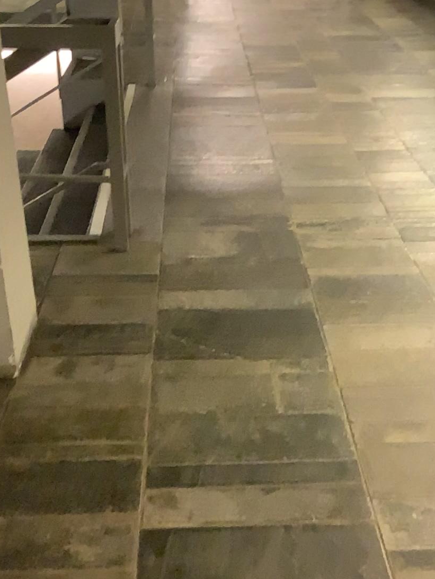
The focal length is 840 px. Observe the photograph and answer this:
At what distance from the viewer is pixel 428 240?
3.61 metres

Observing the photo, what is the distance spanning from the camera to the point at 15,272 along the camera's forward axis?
269cm

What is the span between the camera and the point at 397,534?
2.03 m

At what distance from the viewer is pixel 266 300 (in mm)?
3117

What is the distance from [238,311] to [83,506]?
1096 millimetres

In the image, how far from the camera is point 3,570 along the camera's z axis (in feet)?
6.38

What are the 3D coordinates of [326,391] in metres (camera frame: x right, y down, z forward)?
(0.33, 0.31, 2.59)

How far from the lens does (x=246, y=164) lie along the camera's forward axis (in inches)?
177

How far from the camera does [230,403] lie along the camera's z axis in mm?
2536

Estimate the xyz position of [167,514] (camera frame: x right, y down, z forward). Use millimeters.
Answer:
(-126, 561, 2101)

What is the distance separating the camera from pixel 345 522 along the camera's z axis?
6.79ft

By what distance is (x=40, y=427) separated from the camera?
245 centimetres

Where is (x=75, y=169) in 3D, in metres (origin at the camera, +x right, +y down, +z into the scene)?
(-0.78, -0.67, 4.69)

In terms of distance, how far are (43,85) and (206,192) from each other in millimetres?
1434
